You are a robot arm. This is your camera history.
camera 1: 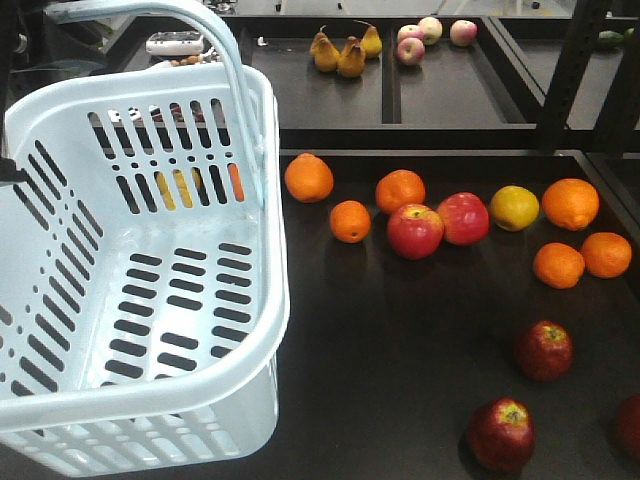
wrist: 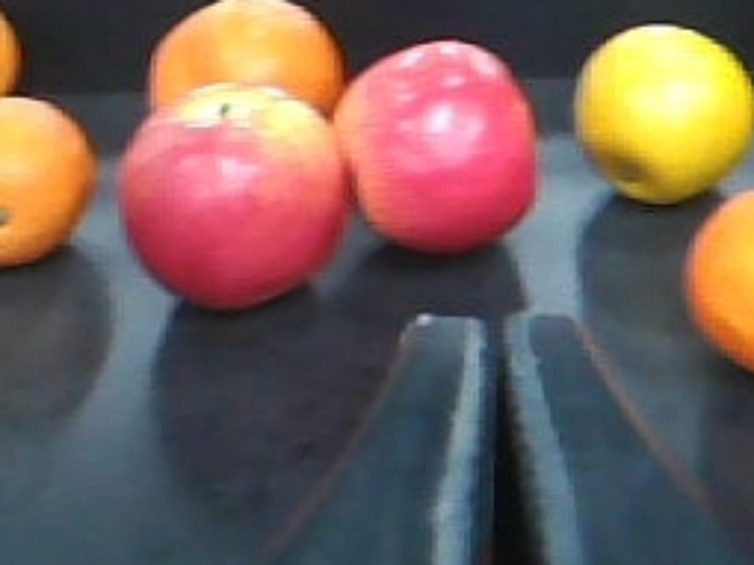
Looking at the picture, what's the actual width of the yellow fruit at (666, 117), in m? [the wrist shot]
Close to 0.081 m.
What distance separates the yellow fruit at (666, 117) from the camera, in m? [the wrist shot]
I'd say 0.663 m.
